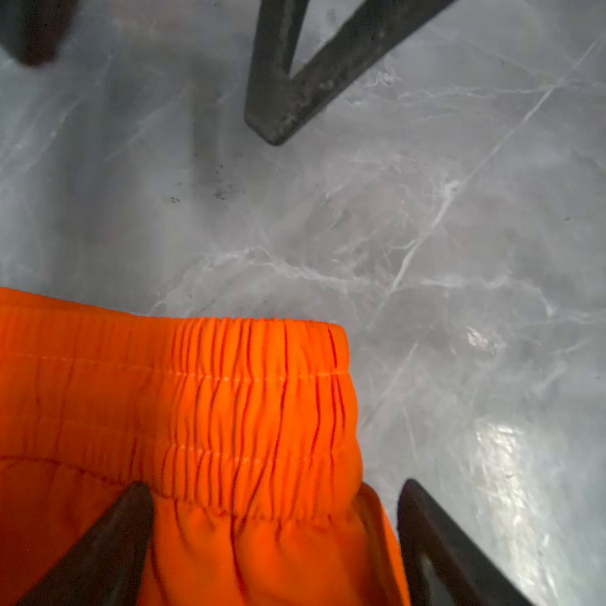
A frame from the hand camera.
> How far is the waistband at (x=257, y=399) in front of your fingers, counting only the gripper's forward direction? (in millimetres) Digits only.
7
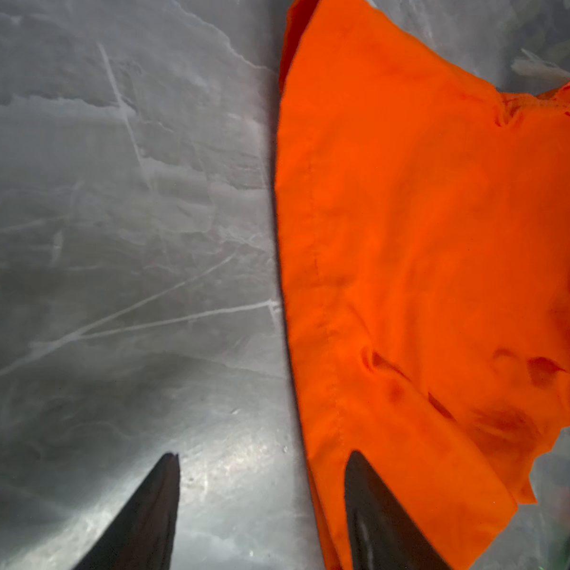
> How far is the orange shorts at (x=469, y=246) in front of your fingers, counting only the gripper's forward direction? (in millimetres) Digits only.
156
